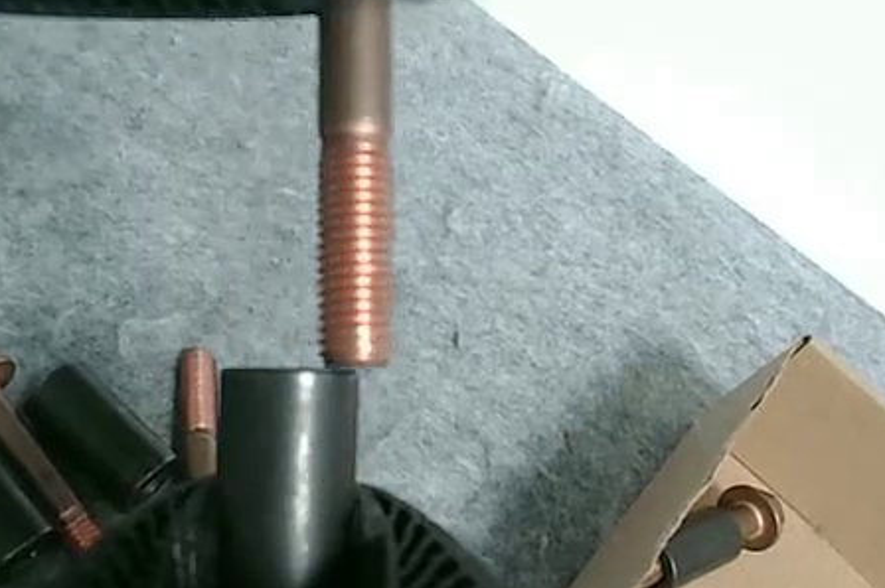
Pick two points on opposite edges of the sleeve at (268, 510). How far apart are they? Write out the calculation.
Physical size ≈ 1.8 cm
Endpoints: (220, 510), (354, 510)
Size in pixels = 354 - 220 = 134 px
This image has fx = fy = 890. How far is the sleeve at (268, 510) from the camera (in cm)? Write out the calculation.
Depth = focal length × physical size / size in pixels = 890 × 1.8 / 134 = 12.0 cm
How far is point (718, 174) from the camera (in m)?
0.42
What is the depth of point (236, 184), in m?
0.28
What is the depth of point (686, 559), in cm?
23.9
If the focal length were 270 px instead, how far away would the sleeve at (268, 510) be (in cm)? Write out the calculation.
Depth = focal length × physical size / size in pixels = 270 × 1.8 / 134 = 3.6 cm
